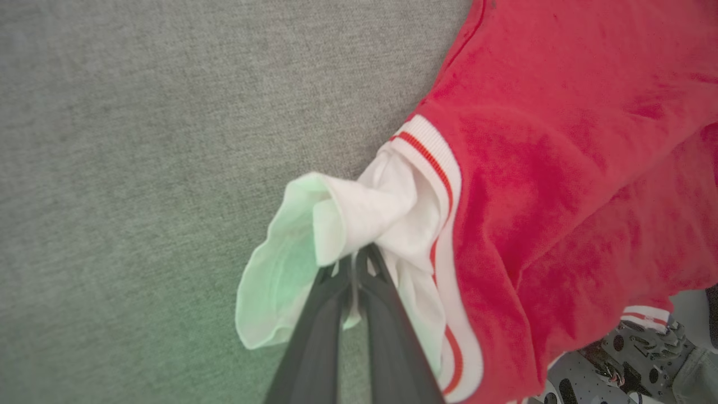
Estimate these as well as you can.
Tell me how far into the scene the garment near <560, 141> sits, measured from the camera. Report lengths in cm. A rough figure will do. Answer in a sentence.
The camera sees the garment near <560, 141> at a depth of 14 centimeters.
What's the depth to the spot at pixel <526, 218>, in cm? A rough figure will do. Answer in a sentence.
The spot at pixel <526, 218> has a depth from the camera of 13 centimeters.
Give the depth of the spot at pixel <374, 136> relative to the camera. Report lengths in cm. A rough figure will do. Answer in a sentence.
Relative to the camera, the spot at pixel <374, 136> sits at a depth of 13 centimeters.
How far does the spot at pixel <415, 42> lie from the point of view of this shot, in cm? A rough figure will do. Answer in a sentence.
From the viewpoint of this photo, the spot at pixel <415, 42> is 13 centimeters away.
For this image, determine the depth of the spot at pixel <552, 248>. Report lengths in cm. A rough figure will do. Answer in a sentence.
The distance from the camera to the spot at pixel <552, 248> comes out to 14 centimeters.
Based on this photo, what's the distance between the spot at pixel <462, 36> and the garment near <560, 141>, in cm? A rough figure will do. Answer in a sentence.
The Euclidean distance from the spot at pixel <462, 36> to the garment near <560, 141> measures 7 centimeters.
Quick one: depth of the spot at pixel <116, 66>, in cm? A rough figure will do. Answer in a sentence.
Seen from the camera, the spot at pixel <116, 66> lies at a depth of 11 centimeters.
